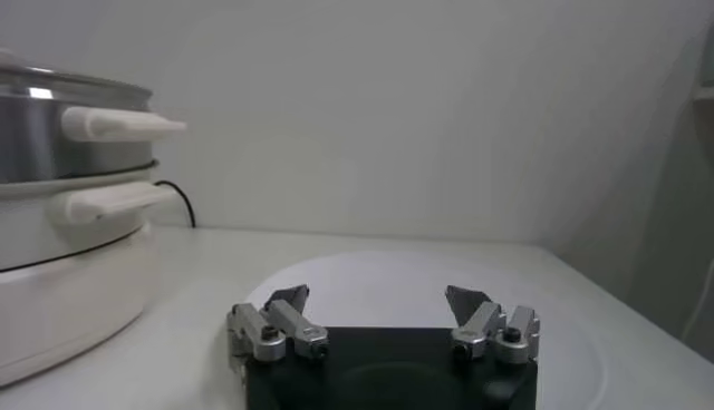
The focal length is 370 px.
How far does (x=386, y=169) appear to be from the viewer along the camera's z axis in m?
0.63

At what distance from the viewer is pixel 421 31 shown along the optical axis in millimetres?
576

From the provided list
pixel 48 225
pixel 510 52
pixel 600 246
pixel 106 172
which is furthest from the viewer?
pixel 600 246

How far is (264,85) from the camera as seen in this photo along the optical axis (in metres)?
0.61

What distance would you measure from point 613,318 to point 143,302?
502 millimetres

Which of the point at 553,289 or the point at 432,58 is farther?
the point at 432,58

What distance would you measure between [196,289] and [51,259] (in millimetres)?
180

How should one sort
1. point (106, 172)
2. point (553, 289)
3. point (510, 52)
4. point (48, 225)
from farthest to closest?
point (510, 52) > point (553, 289) > point (106, 172) > point (48, 225)

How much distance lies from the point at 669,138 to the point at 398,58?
476 mm

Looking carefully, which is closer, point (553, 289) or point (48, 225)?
point (48, 225)

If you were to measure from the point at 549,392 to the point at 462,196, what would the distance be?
0.40 m

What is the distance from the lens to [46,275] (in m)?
0.26

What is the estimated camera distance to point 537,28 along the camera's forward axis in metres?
0.57

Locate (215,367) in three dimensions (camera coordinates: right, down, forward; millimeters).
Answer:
(-118, 130, 295)

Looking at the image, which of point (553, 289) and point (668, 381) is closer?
point (668, 381)

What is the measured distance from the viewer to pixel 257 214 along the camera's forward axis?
2.152 ft

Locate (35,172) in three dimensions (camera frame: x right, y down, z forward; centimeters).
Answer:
(-21.9, -2.3, 24.3)

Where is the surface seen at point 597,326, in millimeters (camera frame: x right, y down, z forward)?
(252, 128, 386)

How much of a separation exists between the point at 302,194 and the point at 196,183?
190mm

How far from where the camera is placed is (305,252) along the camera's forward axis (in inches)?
22.38

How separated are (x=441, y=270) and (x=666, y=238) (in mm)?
491

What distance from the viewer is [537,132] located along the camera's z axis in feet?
2.00

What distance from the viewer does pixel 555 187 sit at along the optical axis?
0.63m
